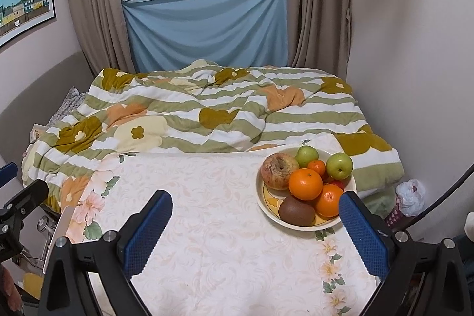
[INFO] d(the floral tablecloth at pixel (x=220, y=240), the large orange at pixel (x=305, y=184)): 17.6 cm
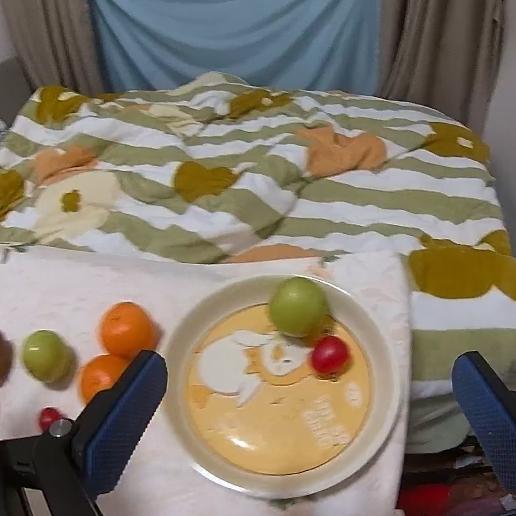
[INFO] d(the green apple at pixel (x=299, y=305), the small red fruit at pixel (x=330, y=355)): 4.8 cm
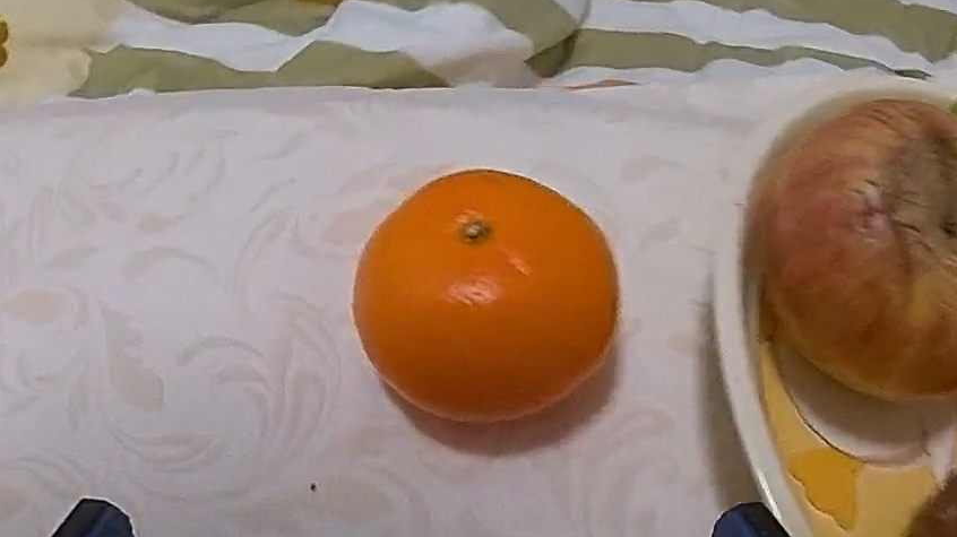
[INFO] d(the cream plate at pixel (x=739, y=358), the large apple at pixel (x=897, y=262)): 3.9 cm
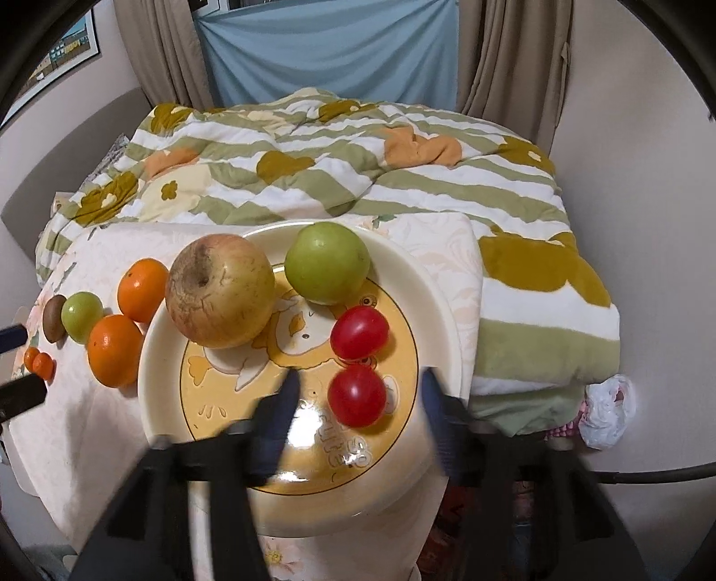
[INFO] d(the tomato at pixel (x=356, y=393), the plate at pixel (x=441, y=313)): 6.5 cm
